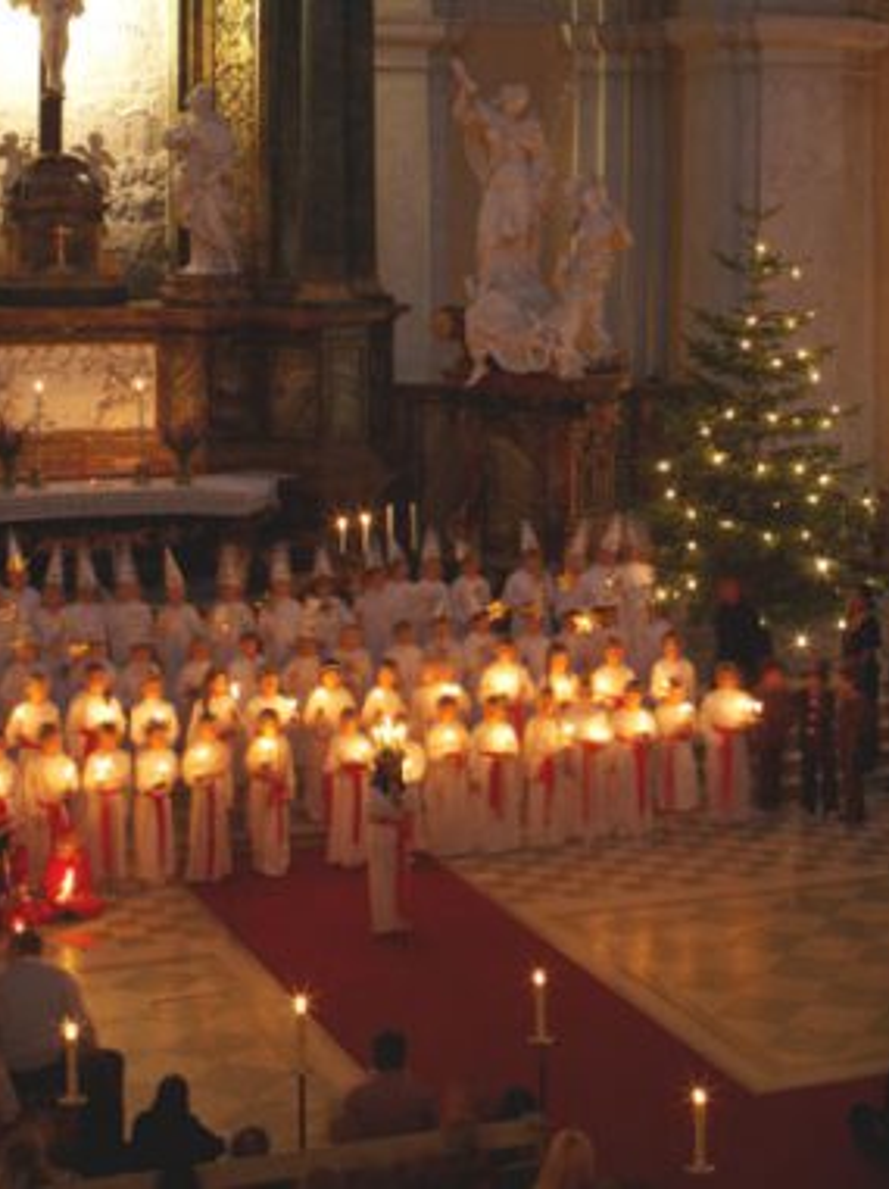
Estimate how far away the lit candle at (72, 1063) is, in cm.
1220.3
